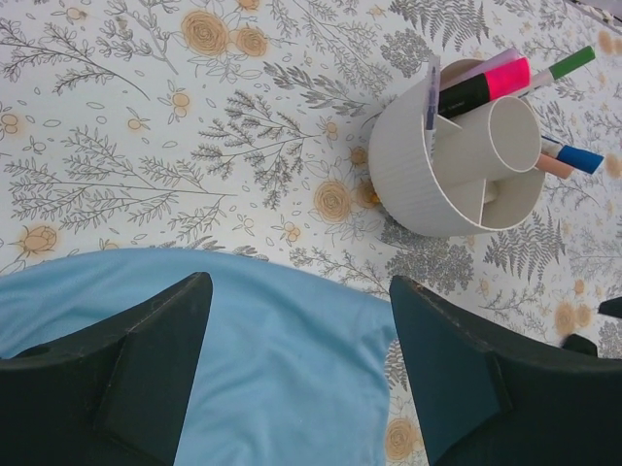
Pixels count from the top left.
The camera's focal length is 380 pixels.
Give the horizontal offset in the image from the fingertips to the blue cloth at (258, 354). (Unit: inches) 1.3 inches to the left
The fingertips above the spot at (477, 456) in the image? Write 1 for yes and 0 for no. 1
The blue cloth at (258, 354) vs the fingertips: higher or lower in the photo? lower
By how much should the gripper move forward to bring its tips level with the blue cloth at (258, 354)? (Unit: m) about 0.037 metres
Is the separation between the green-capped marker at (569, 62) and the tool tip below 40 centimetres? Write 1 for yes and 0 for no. 1
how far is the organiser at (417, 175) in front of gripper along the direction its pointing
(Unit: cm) about 14.6 centimetres
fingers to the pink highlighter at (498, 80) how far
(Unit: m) about 0.262 metres
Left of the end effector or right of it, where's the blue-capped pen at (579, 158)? right
